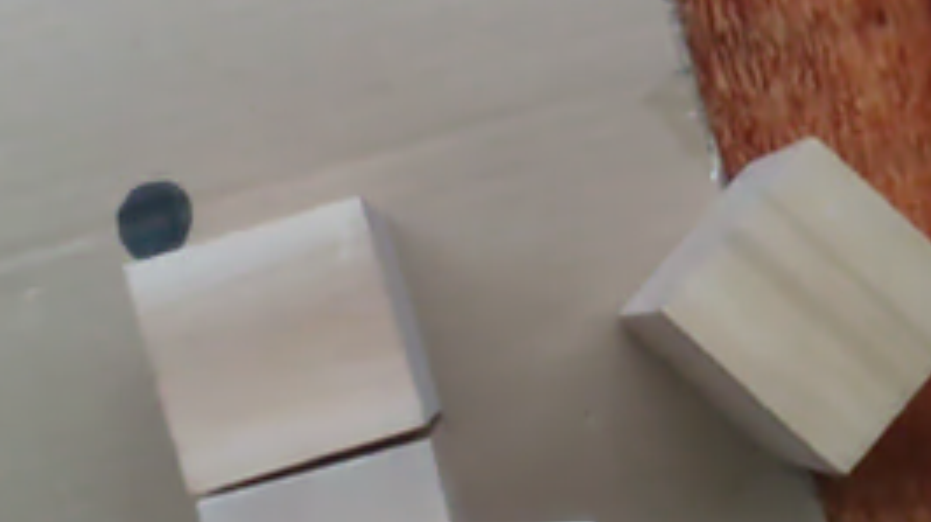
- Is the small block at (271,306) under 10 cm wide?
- Yes
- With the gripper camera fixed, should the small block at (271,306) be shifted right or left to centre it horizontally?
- Right
